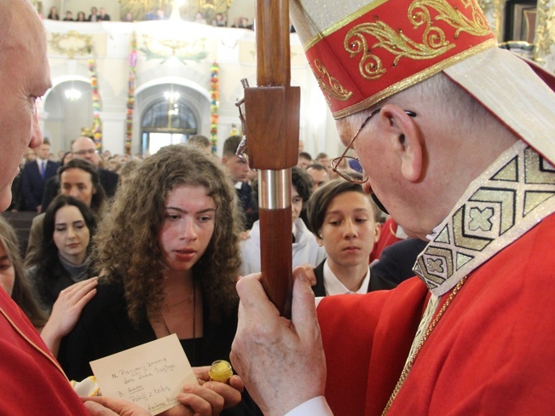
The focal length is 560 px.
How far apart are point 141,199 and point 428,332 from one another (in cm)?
126

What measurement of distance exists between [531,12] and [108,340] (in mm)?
4860

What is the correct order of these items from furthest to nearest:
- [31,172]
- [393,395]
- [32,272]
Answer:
[31,172]
[32,272]
[393,395]

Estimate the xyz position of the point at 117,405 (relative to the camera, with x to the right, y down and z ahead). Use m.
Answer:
(-0.40, 0.49, 1.37)

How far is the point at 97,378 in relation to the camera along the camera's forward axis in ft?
4.79

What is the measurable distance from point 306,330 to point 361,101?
1.57 ft

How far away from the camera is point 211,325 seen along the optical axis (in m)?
2.04

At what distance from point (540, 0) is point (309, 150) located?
39.6 ft

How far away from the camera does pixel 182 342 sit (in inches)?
77.8

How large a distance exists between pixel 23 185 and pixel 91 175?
306 cm

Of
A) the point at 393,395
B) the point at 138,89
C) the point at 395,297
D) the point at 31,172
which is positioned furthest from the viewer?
the point at 138,89

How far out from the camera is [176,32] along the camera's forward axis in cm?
1716

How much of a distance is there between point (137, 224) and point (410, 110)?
1.26 meters

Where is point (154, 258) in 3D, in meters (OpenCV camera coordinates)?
(-0.45, 0.19, 2.04)

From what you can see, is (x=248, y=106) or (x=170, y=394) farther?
(x=170, y=394)

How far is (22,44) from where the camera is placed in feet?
3.30

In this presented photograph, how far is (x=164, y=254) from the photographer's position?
6.76 feet

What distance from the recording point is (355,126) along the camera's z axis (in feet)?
3.87

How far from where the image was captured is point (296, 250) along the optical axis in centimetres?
359

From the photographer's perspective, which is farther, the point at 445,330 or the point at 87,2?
the point at 87,2

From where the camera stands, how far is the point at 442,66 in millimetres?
1051

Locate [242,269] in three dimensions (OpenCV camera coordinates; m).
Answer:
(-0.19, 0.34, 3.08)

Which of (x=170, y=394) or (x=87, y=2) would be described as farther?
(x=87, y=2)
